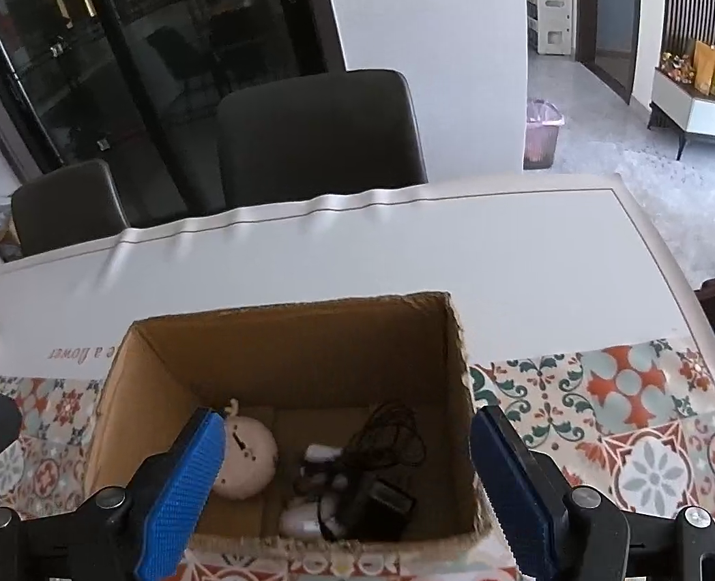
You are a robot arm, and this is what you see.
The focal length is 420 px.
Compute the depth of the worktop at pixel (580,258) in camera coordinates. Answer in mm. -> 453 millimeters or so.
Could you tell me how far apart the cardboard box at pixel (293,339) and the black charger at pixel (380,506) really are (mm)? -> I get 142 millimeters.
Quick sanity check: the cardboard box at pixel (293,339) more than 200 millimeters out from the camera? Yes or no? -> yes
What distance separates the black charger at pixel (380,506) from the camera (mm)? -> I'd estimate 287 millimeters.
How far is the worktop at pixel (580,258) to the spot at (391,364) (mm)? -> Close to 295 millimeters.
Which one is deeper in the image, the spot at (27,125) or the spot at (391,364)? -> The spot at (27,125) is more distant.
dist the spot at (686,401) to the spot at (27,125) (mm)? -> 2321 millimeters or so.
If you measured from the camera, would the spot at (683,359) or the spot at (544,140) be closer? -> The spot at (683,359) is closer.
